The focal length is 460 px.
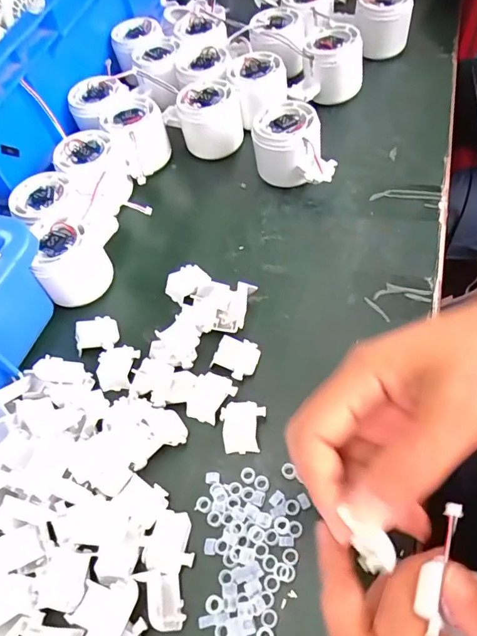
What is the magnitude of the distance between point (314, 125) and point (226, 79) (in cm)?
11.3

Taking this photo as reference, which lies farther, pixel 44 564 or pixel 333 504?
pixel 44 564

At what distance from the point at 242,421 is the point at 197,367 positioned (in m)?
0.055

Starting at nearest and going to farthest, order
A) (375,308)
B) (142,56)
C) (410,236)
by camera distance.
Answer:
(375,308)
(410,236)
(142,56)

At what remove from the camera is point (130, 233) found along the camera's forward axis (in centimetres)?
43.5

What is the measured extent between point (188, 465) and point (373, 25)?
478mm

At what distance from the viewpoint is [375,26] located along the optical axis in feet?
1.623

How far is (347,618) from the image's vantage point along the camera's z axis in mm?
181

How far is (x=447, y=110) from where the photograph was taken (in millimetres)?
456

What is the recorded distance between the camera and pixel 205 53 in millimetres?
486

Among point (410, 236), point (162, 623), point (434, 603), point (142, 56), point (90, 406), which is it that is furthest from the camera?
point (142, 56)

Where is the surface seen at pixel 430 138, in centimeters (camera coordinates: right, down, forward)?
(17.9, -16.6, 43.4)

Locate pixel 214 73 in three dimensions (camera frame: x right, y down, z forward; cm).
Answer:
(-2.2, -23.5, 46.3)

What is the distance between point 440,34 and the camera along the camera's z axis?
534mm

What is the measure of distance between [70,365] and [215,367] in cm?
10.6

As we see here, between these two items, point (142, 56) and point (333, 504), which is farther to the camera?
point (142, 56)

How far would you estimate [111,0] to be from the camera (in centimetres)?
53.8

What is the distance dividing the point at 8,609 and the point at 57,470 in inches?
3.01

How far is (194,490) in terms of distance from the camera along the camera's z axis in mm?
283

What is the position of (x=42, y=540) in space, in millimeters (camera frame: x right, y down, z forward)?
(-118, 134, 275)

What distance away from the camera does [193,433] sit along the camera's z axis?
30.6 centimetres

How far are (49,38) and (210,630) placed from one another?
49.0 centimetres

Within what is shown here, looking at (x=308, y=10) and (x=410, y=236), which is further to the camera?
(x=308, y=10)
